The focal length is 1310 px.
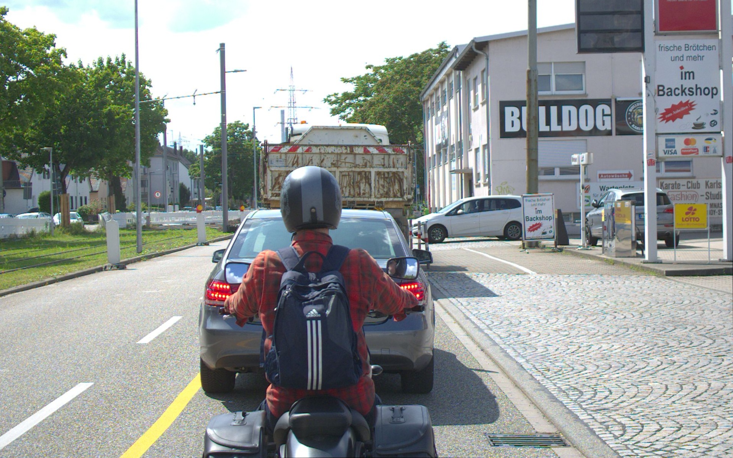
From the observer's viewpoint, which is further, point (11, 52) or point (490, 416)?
point (11, 52)

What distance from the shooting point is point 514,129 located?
163ft

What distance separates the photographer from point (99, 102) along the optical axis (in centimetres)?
7412

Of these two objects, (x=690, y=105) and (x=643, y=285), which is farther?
(x=690, y=105)

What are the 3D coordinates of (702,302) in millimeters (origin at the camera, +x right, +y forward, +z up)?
(4562, 17643, -1044)

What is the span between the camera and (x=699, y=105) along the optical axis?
2556cm

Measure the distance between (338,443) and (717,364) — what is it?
760cm

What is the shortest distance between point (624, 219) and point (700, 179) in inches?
653

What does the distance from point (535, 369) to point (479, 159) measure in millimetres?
48033

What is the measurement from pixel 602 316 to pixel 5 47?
4448 centimetres

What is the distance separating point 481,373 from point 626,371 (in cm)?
130

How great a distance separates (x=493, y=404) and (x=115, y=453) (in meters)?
3.21

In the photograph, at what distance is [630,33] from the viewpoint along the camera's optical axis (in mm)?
25492

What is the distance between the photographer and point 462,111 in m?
68.0

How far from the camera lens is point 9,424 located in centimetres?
911

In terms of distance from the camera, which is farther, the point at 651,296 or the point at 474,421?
the point at 651,296

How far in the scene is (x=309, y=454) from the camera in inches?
178

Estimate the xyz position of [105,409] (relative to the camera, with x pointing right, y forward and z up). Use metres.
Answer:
(-1.92, 9.73, -1.37)

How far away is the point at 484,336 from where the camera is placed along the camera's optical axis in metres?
14.8

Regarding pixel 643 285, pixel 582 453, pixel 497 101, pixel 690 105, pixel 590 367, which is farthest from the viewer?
pixel 497 101

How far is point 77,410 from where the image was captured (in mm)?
9642

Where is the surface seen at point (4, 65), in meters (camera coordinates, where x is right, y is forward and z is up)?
(-15.35, 55.86, 6.75)

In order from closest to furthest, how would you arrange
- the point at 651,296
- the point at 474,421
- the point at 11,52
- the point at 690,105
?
the point at 474,421 < the point at 651,296 < the point at 690,105 < the point at 11,52
